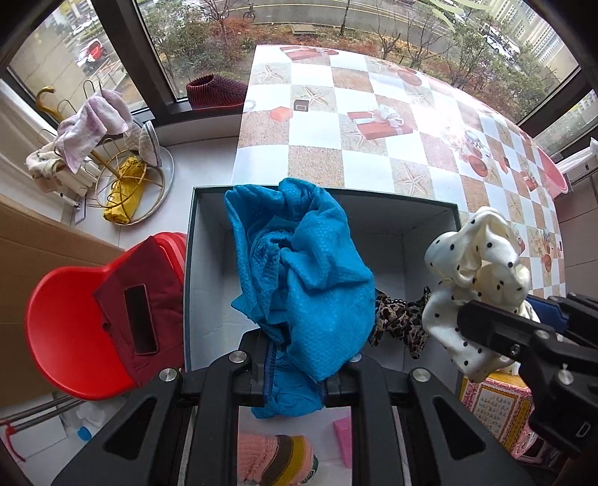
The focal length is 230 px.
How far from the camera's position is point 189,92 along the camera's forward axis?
587 millimetres

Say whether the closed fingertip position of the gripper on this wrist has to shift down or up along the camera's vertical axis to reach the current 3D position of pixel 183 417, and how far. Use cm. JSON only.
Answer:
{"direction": "down", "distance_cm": 2.0}

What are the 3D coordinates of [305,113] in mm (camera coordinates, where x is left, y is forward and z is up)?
(-17, 267, 192)

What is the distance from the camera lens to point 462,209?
0.262 meters

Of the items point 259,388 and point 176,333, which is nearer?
point 259,388

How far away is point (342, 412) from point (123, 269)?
0.546 m

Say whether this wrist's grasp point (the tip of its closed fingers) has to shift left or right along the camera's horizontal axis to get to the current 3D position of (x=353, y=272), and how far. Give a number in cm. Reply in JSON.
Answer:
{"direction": "right", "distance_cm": 2.2}

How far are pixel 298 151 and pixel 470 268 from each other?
0.231 m

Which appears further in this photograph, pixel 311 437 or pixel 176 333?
pixel 176 333

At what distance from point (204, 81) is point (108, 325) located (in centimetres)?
81.0

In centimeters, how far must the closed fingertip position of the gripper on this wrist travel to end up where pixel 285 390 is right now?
10.1

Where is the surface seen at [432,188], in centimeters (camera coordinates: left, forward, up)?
(-19.0, 26.3, 9.2)

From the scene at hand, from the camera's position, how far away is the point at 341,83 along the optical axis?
0.928 ft

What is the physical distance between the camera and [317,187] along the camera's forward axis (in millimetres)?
92

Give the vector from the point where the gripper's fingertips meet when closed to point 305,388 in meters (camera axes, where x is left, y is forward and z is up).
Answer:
(-0.012, 0.053, -0.086)

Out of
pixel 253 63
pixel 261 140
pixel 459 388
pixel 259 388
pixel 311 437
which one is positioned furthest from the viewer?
pixel 253 63

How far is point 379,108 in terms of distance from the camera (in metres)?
0.279

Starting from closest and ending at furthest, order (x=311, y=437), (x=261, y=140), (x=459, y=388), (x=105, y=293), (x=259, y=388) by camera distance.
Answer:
1. (x=259, y=388)
2. (x=459, y=388)
3. (x=311, y=437)
4. (x=261, y=140)
5. (x=105, y=293)

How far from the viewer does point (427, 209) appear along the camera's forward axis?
16.3cm

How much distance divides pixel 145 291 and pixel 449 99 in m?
0.772

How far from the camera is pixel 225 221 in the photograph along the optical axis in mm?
202

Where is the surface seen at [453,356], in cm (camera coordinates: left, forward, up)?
(-8.2, 8.8, -5.2)

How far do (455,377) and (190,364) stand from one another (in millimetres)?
201

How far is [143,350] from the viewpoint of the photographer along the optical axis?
1.366 ft

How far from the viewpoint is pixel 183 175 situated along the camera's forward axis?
83.5 centimetres

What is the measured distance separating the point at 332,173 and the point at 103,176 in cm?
107.4
